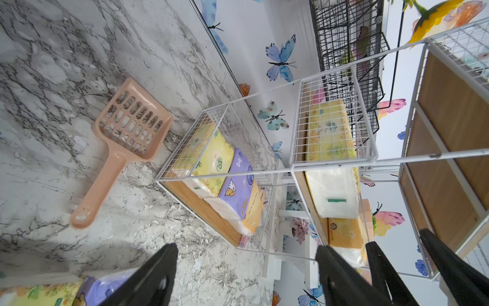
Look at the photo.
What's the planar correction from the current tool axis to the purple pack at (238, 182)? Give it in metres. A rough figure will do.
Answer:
0.02 left and 0.14 down
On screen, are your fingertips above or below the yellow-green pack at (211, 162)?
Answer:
below
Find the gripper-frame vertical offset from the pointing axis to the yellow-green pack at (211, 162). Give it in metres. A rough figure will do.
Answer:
0.08 down
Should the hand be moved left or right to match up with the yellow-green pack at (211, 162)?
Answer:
left
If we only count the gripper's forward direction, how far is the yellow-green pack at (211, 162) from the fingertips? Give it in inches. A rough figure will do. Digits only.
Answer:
9
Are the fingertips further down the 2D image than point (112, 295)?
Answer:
no
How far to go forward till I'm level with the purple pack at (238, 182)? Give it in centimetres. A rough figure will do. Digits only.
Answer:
26
